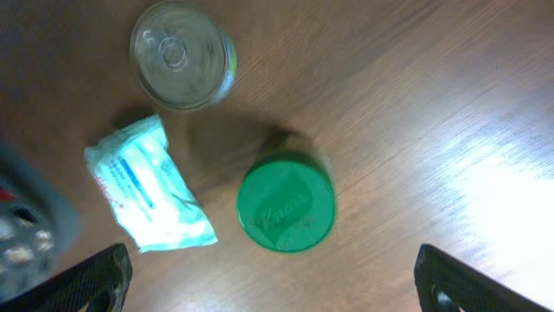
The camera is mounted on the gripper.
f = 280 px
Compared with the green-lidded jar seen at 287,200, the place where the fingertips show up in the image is lower.
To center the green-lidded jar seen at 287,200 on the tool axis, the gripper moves 0.8 cm to the right and 2.9 cm down.
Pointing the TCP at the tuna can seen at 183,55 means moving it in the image up.
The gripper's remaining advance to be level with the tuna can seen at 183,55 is 15.2 cm.
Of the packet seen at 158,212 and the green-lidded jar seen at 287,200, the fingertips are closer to the green-lidded jar.
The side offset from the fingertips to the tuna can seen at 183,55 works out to 7.0 cm to the left.
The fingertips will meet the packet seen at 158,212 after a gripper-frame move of 10.1 cm to the left, 7.5 cm down and 12.7 cm forward.
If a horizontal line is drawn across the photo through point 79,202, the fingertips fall below it.
